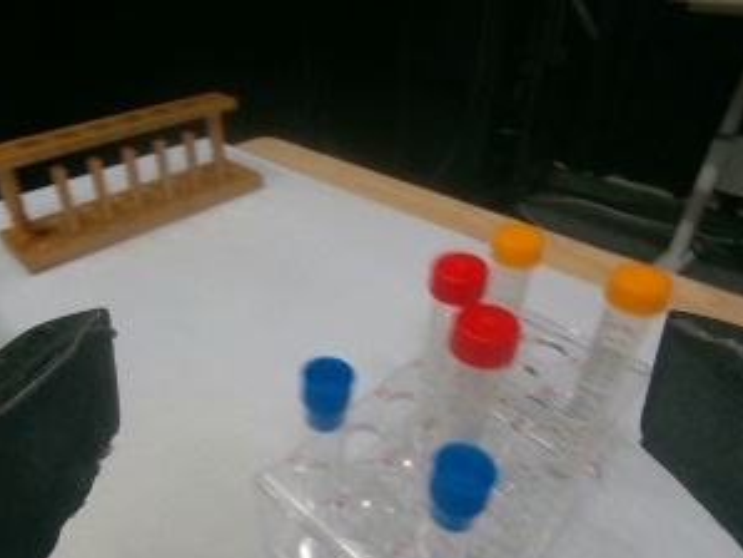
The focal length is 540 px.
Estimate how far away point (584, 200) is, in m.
1.889
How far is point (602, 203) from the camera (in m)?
1.869
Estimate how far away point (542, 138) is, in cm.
167.7
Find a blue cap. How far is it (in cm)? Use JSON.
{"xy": [464, 477], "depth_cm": 13.3}
